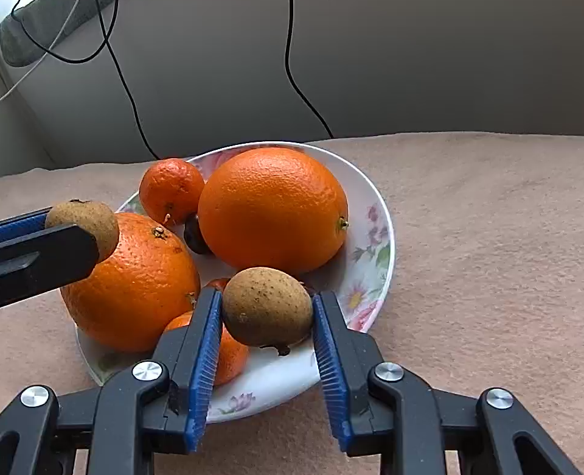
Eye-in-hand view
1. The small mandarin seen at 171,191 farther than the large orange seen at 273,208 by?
4.6 cm
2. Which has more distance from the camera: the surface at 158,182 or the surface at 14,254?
the surface at 158,182
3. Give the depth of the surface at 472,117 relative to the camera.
37.6 cm
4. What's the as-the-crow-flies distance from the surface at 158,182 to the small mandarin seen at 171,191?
0.9 cm
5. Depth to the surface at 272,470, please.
13.9 cm
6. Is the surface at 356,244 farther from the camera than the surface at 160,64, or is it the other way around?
the surface at 160,64
